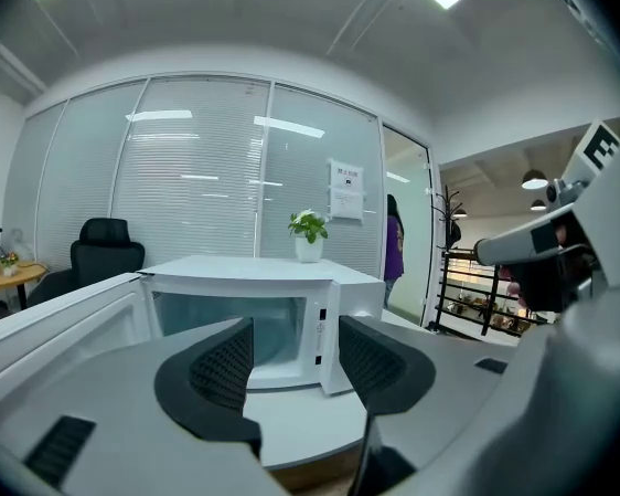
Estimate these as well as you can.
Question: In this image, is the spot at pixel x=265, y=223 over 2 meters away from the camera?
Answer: no

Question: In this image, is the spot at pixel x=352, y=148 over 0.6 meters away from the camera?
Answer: yes

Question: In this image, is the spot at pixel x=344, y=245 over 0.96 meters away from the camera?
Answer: yes

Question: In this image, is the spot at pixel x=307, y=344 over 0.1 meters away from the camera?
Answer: yes

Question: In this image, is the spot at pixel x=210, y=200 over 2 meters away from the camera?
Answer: no

